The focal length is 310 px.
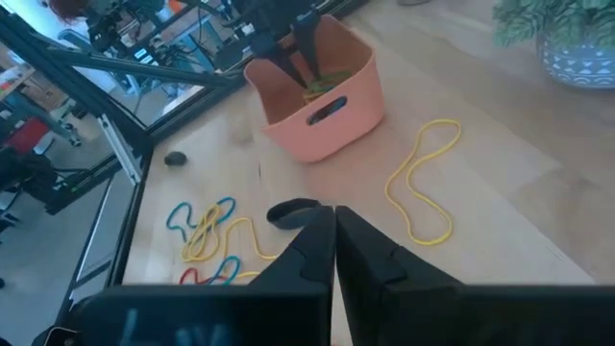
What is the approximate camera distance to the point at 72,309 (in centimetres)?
35.4

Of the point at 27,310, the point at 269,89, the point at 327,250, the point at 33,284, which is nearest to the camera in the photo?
the point at 327,250

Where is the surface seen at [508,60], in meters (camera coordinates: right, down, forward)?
(0.210, -0.117, 0.321)

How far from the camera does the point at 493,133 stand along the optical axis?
0.275m

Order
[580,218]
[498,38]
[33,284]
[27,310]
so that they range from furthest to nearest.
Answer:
[33,284] → [27,310] → [498,38] → [580,218]

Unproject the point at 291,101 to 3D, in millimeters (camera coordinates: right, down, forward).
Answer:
(-22, -108, 474)

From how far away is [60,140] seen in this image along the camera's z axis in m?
4.252

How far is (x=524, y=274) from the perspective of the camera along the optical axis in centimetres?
19.7

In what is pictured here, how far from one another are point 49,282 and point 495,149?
3175mm

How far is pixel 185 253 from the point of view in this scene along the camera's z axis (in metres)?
0.378

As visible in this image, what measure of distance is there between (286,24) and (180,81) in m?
0.309

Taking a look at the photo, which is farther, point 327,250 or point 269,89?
point 269,89

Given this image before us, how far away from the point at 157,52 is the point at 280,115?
174.0cm

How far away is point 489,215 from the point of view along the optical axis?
0.758 ft

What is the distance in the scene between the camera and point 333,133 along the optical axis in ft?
1.097

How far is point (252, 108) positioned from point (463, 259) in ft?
1.387

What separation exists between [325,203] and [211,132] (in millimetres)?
325

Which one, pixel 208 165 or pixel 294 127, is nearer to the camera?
pixel 294 127

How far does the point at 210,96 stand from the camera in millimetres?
628

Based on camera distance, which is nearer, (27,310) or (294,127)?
(294,127)

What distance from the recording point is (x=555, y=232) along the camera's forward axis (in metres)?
0.203

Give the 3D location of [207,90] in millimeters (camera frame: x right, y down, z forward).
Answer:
(-205, -170, 647)

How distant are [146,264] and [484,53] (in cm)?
48.2
